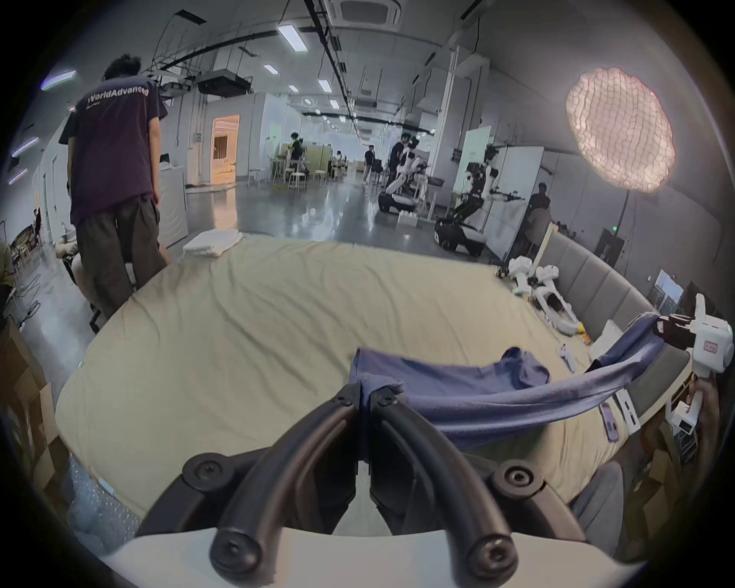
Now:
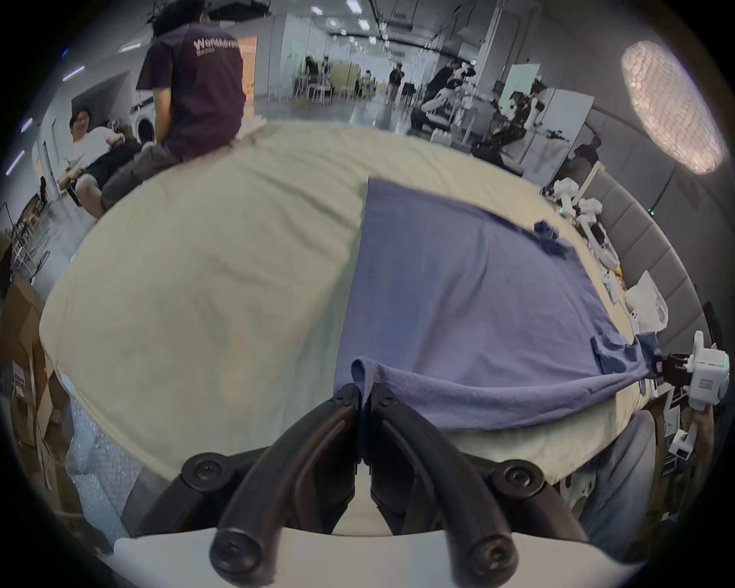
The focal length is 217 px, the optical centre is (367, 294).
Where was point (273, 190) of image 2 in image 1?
[250, 346]
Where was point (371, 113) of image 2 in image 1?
[342, 196]
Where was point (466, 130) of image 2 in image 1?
[431, 204]
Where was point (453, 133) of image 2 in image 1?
[418, 209]
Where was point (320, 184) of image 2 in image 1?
[288, 340]
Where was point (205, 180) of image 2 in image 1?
[193, 322]
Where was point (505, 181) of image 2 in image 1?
[458, 279]
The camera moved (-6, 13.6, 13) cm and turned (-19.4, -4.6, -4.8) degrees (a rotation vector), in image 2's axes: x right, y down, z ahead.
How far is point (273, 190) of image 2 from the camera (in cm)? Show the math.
Match in image 1: (250, 346)
Lens distortion: too large to triangulate
Estimated depth ≈ 34.9 cm
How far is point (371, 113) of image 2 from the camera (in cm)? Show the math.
Match in image 1: (342, 196)
Lens distortion: too large to triangulate
Estimated depth ≈ 343.2 cm
